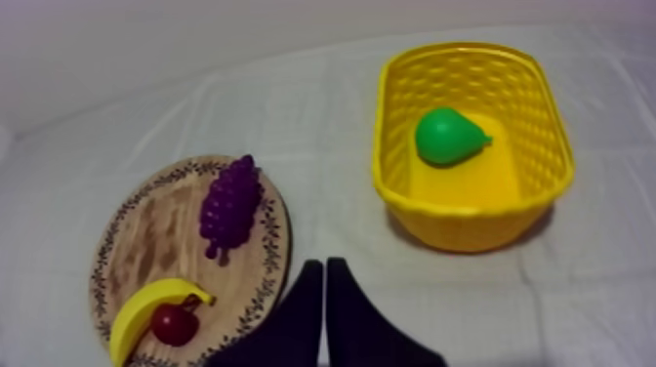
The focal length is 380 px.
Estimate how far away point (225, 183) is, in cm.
41.8
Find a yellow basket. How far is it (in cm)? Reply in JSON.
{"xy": [470, 224], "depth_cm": 29.9}
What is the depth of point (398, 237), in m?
0.400
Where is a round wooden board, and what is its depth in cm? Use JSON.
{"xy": [146, 234], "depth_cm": 47.0}
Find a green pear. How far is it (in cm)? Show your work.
Position in the image: (450, 135)
Edge pixels: (431, 165), (465, 117)
Span in the image = sqrt((465 - 431)^2 + (165 - 117)^2) = 59 px
Physical span: about 6.8 cm
Distance = focal length * physical span / span in the image = 380 * 6.8 / 59 = 43.8 cm
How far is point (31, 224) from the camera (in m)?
0.554
